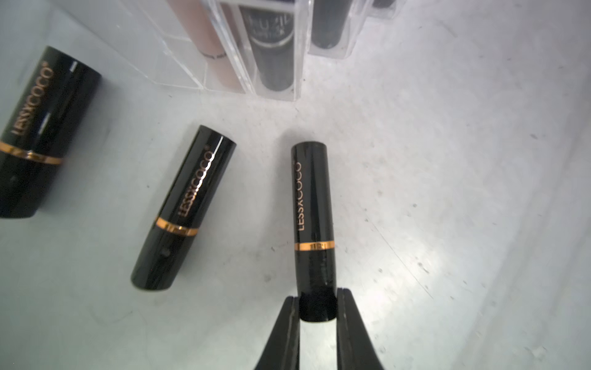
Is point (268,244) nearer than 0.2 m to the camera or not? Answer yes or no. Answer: yes
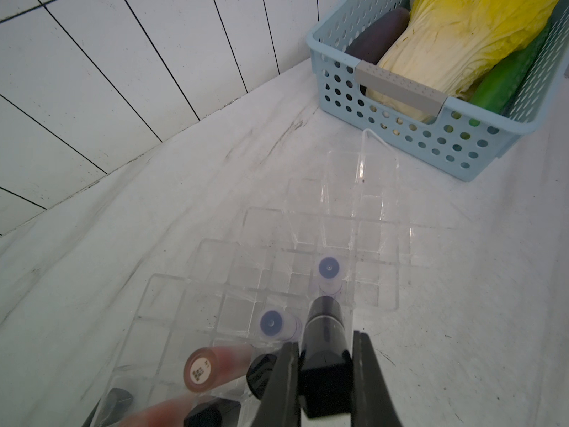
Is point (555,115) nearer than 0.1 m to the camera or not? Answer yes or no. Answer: no
